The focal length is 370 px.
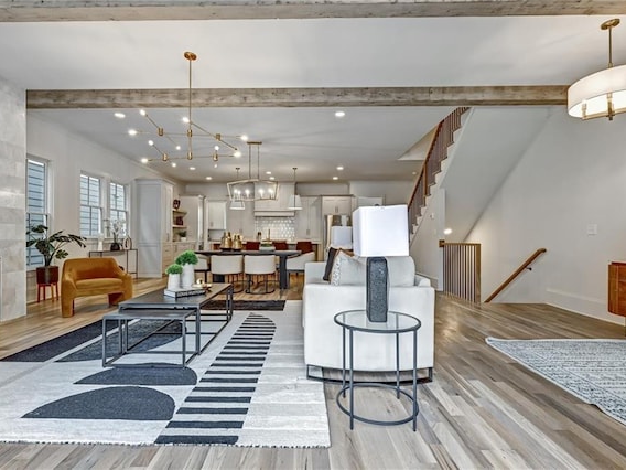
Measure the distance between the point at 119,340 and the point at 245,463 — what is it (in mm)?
2247

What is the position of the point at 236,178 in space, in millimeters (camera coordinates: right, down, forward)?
(-2279, -1681, 10810)

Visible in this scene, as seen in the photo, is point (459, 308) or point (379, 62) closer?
point (379, 62)

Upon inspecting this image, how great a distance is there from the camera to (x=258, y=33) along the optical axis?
3.34 m

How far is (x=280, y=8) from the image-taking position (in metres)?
2.61

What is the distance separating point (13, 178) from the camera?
4388 mm

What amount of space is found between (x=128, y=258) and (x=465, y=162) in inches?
288

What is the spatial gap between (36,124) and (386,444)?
661 cm

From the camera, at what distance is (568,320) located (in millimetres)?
4711

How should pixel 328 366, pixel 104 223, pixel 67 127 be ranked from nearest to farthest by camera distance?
pixel 328 366
pixel 67 127
pixel 104 223

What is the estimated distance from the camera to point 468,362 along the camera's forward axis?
3.11 metres

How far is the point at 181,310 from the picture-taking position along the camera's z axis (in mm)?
3185

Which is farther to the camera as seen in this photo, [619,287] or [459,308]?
[459,308]

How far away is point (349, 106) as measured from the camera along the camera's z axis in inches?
191

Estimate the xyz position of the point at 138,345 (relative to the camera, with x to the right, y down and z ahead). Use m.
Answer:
(-1.63, 1.03, 3.35)

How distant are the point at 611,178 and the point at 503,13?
10.1 ft

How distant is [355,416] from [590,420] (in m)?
1.34

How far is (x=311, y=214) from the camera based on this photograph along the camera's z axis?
11.7 metres

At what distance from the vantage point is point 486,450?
6.00ft

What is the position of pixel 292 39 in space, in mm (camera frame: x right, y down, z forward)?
(-196, -1840, 3458)

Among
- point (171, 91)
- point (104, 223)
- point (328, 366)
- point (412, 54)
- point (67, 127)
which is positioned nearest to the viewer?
point (328, 366)

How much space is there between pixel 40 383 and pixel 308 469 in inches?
80.7

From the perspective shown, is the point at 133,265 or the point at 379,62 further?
the point at 133,265
